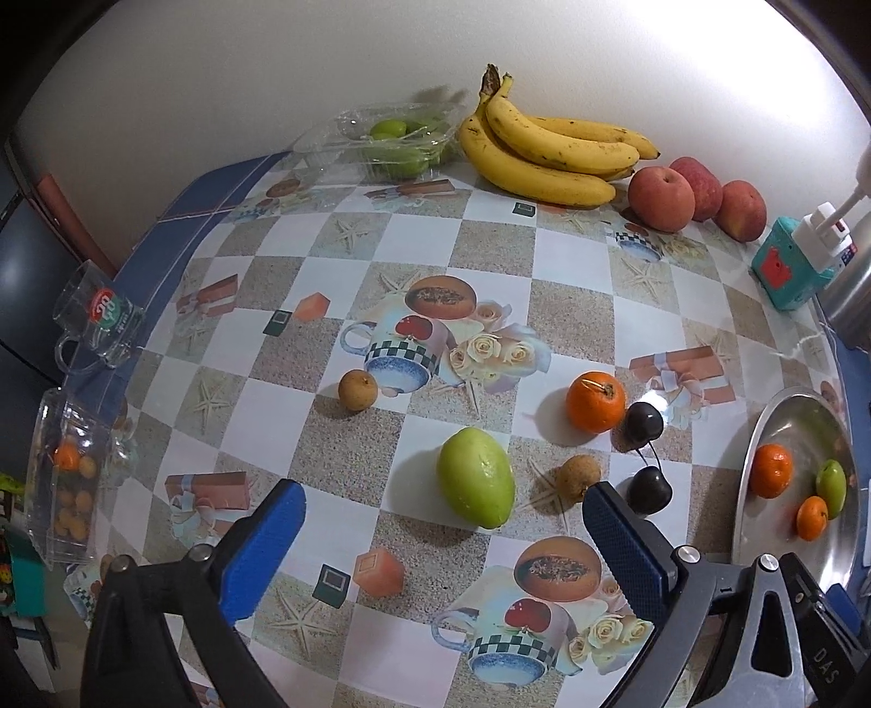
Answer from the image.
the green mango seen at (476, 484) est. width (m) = 0.037
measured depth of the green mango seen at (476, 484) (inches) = 6.0
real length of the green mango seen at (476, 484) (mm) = 52
